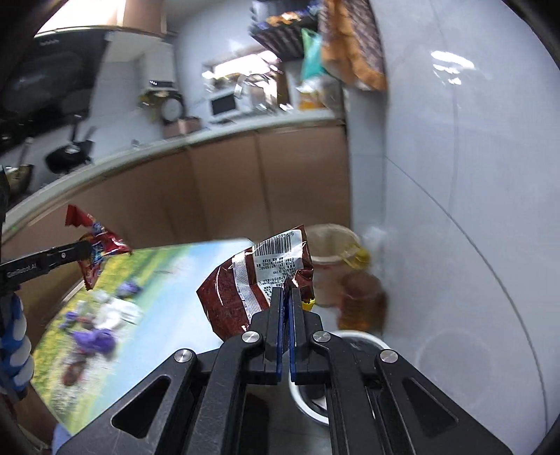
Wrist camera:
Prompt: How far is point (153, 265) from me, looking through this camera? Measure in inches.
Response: 20.8

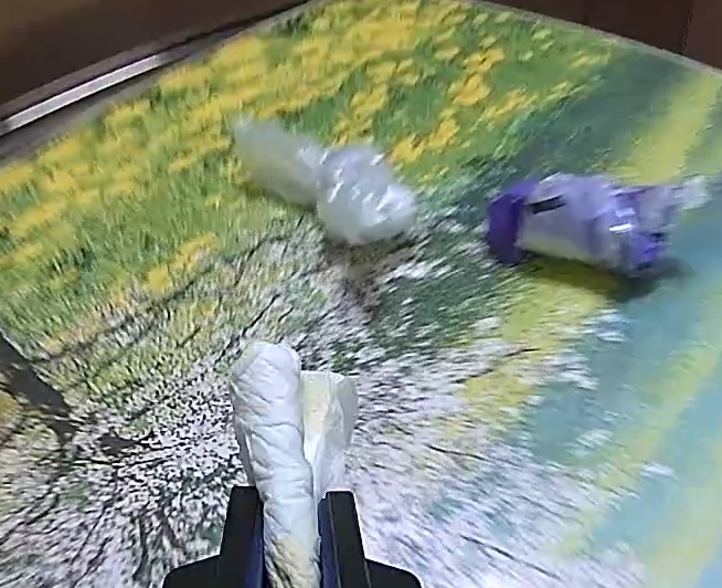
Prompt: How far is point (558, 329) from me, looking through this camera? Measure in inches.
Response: 8.9

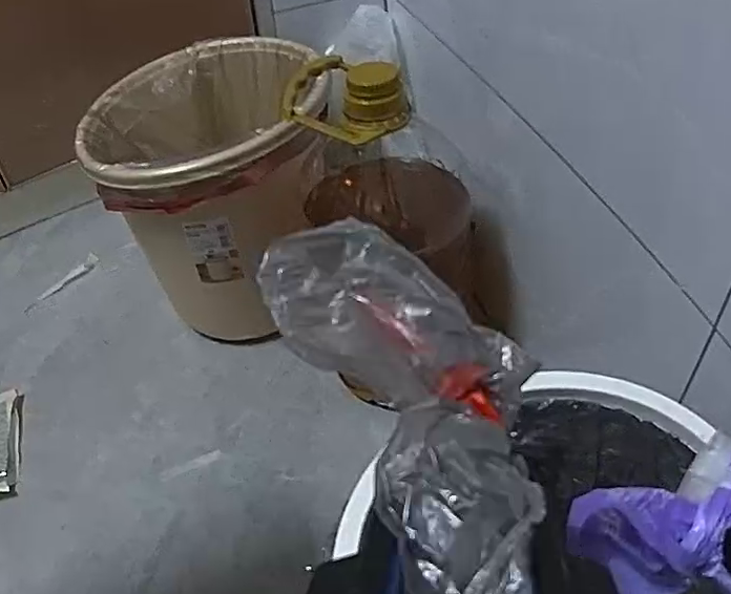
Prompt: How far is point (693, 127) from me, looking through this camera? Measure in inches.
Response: 12.2

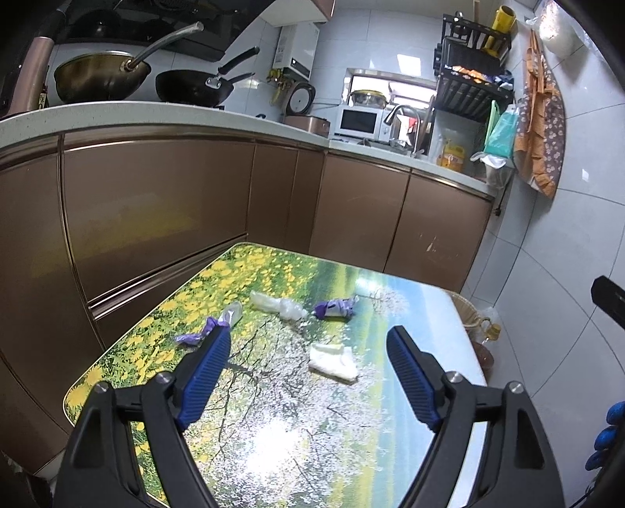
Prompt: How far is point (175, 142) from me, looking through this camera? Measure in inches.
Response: 16.5

